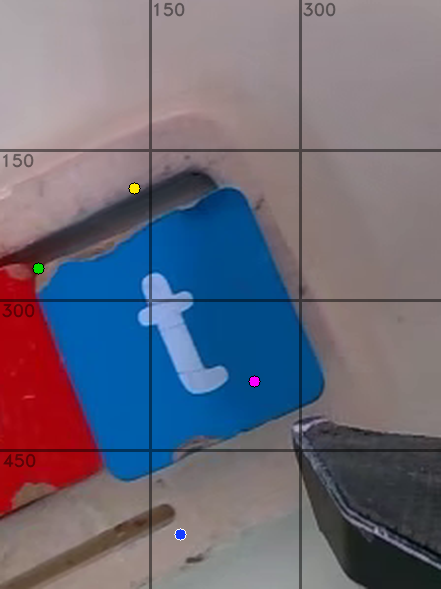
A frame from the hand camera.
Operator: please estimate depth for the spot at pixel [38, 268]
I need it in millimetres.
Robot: Roughly 115 mm.
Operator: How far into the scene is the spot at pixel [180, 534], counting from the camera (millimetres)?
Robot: The camera is 116 mm from the spot at pixel [180, 534].
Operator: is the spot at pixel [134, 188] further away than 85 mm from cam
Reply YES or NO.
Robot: YES
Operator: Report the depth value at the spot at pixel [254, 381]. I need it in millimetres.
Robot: The spot at pixel [254, 381] sits about 112 mm away.
